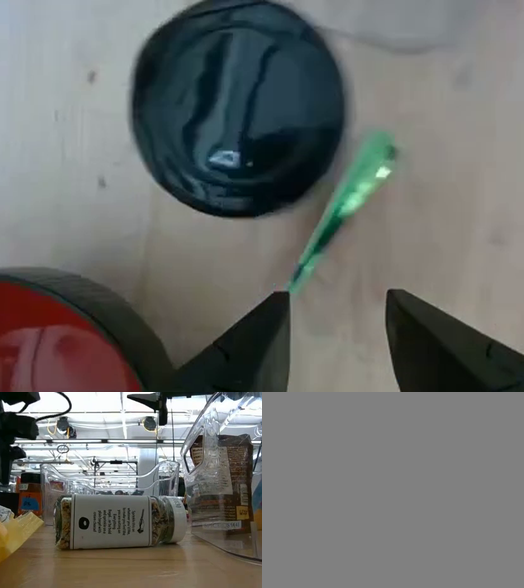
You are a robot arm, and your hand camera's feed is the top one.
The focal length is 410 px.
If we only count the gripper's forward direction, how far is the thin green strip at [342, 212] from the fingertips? About 7.9 centimetres.
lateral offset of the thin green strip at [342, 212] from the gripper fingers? Right by 1.0 centimetres.
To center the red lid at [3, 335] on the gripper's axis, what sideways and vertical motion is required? Left by 11.6 centimetres, down by 3.0 centimetres.
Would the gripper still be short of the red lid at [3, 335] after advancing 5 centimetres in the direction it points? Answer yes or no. No.
